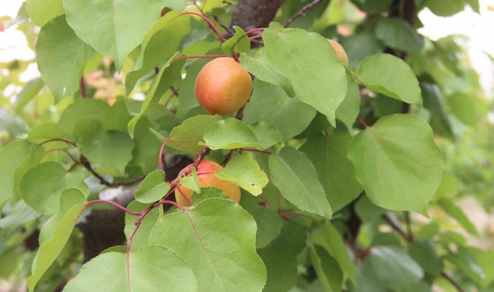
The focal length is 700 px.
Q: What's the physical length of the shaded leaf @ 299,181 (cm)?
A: ~6.3 cm
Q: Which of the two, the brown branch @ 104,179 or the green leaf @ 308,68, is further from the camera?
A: The brown branch
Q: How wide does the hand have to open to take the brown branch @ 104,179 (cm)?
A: ~0.6 cm
